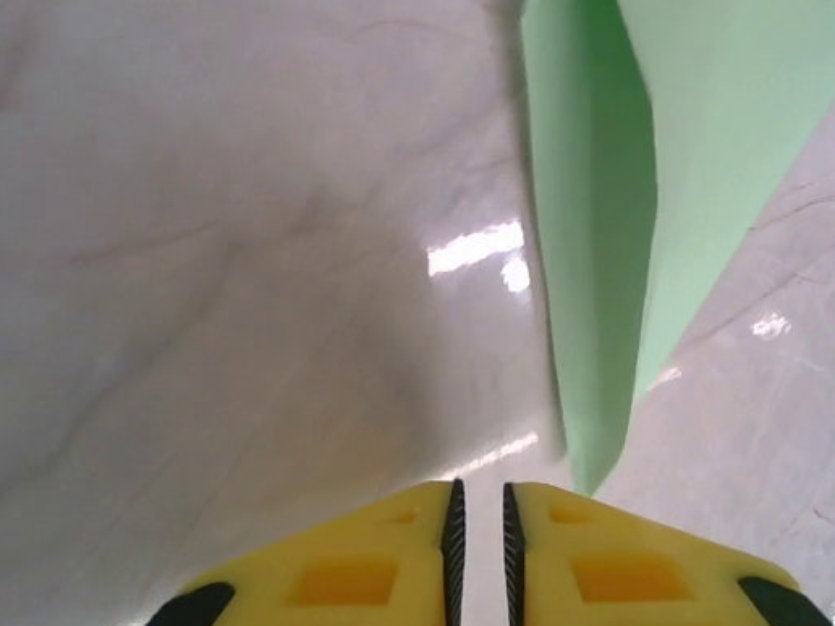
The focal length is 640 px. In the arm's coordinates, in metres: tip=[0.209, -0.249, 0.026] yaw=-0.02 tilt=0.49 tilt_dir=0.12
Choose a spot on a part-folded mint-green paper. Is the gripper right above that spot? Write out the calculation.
Part-folded mint-green paper: pixel (701, 16)
Spot straight below the gripper: (449, 469)
Error right in the picture ≈ 0.040 m
Error up in the picture ≈ 0.068 m
Picture right, in the arm's axes = (cos(yaw), sin(yaw)) = (cos(-0.02), sin(-0.02)) = (1.000, -0.020)
Picture up, in the arm's axes = (-sin(yaw), cos(yaw)) = (0.020, 1.000)
Move = error right × picture right + error up × picture up = 0.040 × (1.000, -0.020) + 0.068 × (0.020, 1.000) = (0.041, 0.067) m
Goal = tip + move = (0.209, -0.249) + (0.041, 0.067) = (0.250, -0.182) m
Distance to move = √(0.041² + 0.067²) = 0.079 m
Lined up (within 0.02 m)? 0.079 ≥ 0.02, so no
